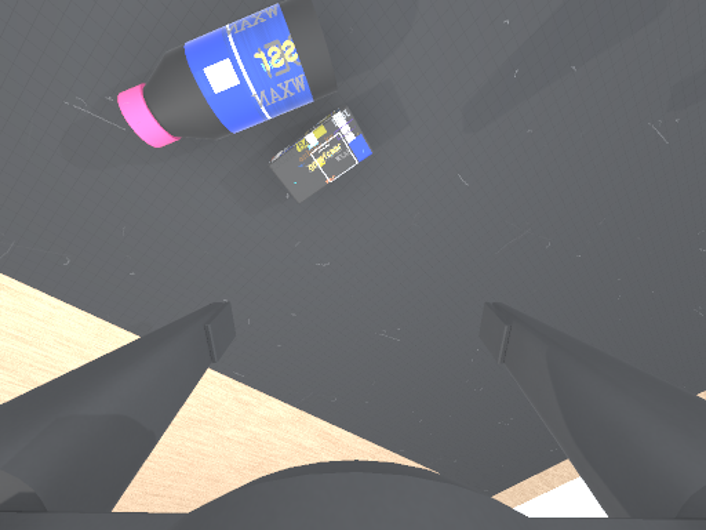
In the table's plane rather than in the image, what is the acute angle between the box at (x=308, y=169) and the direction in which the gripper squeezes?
around 32°
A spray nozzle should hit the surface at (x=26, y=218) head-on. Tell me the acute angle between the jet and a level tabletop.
around 90°
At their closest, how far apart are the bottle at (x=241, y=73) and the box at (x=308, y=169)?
around 0.009 m
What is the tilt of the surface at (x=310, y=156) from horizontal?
around 0°
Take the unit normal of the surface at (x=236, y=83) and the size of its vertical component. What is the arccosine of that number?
around 7°
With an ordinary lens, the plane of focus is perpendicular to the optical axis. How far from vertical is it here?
around 58°
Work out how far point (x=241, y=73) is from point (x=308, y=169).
around 0.062 m
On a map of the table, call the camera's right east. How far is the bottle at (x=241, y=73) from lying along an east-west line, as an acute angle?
around 19°
